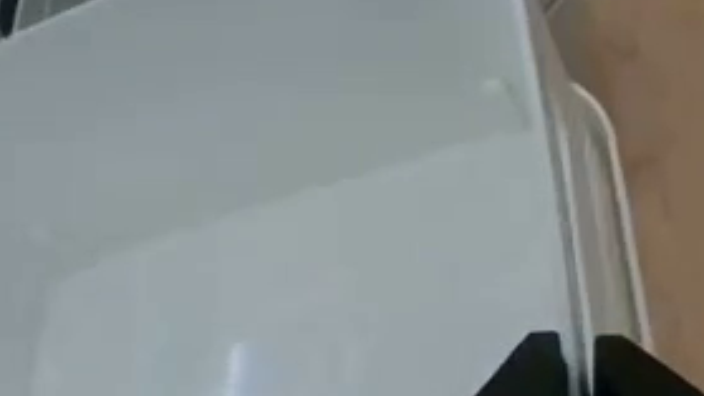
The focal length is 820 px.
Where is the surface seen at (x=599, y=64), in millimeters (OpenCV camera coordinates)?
(98, -53, 314)

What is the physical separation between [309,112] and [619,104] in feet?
0.496

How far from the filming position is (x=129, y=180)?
9.06 inches

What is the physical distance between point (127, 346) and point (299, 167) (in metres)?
0.070

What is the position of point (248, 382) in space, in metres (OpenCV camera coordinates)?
(-0.025, 0.046, 0.209)

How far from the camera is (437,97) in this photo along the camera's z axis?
191 millimetres

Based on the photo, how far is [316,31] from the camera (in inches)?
7.29

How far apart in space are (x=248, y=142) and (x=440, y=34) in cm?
6.2

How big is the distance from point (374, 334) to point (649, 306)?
0.119 metres

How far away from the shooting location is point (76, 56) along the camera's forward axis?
0.203m

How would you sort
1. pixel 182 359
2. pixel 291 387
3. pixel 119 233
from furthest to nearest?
pixel 119 233 → pixel 182 359 → pixel 291 387

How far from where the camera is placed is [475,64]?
0.180 m

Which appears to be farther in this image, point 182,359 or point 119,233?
point 119,233

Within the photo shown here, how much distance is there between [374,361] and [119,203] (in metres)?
0.089

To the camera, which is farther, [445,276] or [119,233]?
[119,233]

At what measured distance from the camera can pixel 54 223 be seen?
0.249 metres

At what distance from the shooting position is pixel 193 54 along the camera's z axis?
197 mm

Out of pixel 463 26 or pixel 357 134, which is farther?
pixel 357 134

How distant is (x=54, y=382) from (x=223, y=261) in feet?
0.206

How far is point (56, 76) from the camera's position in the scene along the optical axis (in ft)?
0.685

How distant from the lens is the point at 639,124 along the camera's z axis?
29.7 cm

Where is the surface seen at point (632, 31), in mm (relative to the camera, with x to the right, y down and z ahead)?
(112, -67, 316)

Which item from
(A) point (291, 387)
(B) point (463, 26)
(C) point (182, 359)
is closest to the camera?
(B) point (463, 26)
